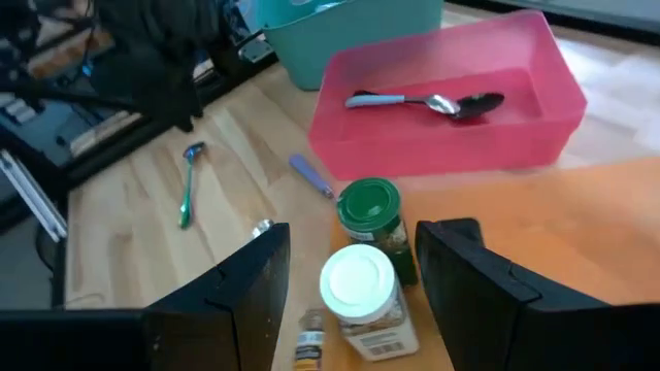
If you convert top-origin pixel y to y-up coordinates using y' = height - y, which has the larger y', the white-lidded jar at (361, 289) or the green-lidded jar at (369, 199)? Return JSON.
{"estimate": "the green-lidded jar"}
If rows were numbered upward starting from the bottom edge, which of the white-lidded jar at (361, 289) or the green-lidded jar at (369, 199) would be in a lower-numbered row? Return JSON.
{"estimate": "the white-lidded jar"}
